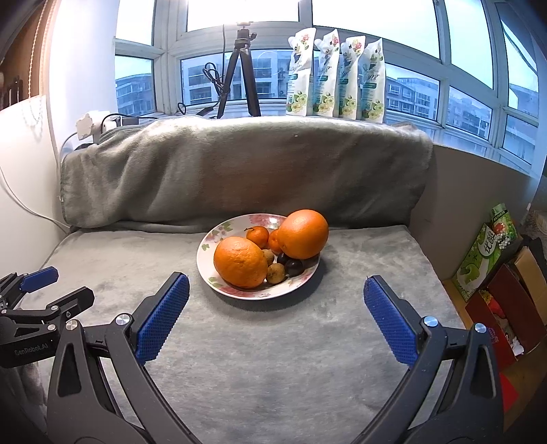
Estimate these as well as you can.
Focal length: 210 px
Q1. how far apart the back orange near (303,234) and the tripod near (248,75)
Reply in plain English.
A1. I get 0.313 m.

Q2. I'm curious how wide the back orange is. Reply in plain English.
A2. Approximately 0.069 m.

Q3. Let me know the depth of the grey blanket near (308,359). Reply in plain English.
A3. Around 0.185 m.

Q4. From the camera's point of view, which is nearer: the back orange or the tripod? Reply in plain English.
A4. Should be the back orange.

